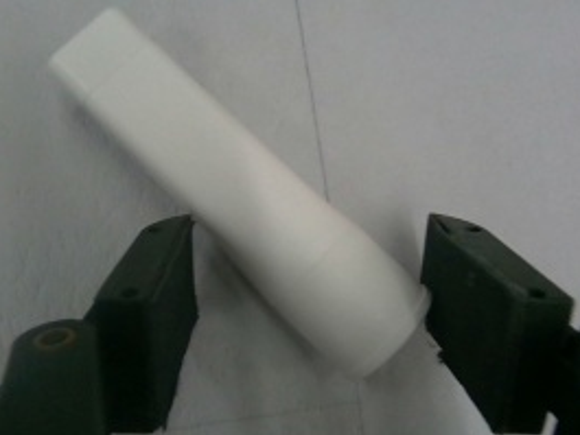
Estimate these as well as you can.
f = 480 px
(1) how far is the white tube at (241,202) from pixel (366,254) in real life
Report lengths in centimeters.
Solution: 2.6 cm
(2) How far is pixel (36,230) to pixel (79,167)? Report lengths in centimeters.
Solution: 1.8 cm
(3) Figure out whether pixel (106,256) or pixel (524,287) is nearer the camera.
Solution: pixel (524,287)
